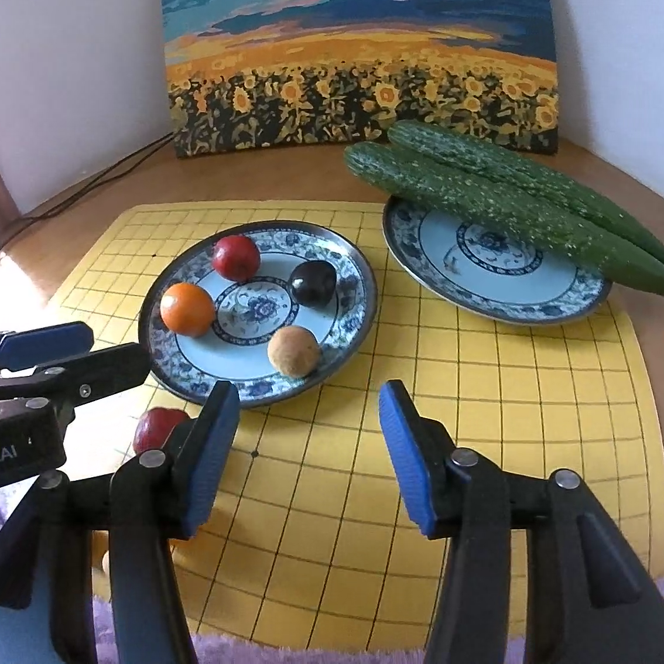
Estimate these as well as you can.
If the camera may only move in a straight line, which of the tan round fruit located at <292, 348> or the sunflower painting is the shorter trip to bump? Return JSON. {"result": "the tan round fruit"}
If the photo were rotated 90 degrees clockwise, which would be further left: the sunflower painting or the tan round fruit located at <292, 348>? Return JSON. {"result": "the tan round fruit"}
